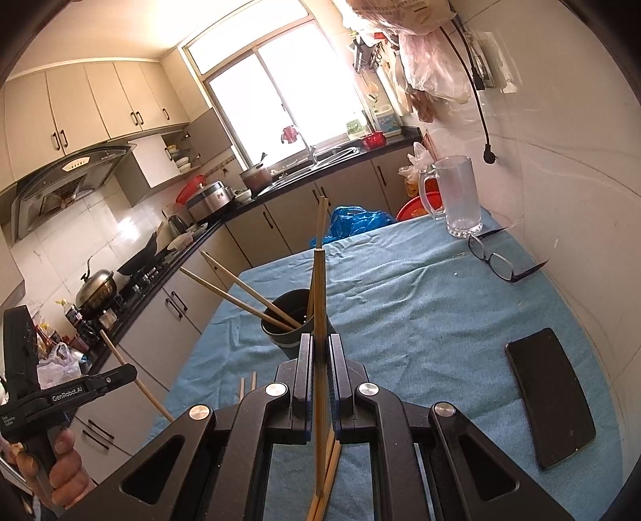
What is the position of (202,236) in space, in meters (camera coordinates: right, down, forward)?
(-0.714, -0.253, 1.418)

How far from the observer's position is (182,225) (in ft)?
5.662

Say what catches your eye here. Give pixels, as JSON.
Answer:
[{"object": "black phone", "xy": [551, 400]}, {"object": "glass mug", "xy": [457, 196]}]

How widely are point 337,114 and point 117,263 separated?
198.3 centimetres

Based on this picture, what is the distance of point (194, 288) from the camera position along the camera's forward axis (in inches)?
50.07

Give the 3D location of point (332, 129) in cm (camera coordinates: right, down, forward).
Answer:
(13.4, -120.1, 174.3)

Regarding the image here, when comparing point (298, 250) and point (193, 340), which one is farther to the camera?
point (298, 250)

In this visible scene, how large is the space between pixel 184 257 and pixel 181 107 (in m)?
1.550

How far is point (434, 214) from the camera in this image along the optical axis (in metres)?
0.467

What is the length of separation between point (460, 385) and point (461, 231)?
0.327 meters

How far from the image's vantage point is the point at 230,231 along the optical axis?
5.605ft

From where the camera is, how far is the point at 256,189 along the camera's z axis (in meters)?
1.821

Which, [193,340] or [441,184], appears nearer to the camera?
[441,184]

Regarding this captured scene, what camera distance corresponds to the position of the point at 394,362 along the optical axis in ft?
0.958

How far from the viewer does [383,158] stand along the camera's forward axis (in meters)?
1.278

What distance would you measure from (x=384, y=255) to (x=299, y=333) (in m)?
0.301

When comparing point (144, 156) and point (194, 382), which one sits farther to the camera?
point (144, 156)

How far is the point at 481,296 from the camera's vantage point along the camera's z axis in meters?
0.300
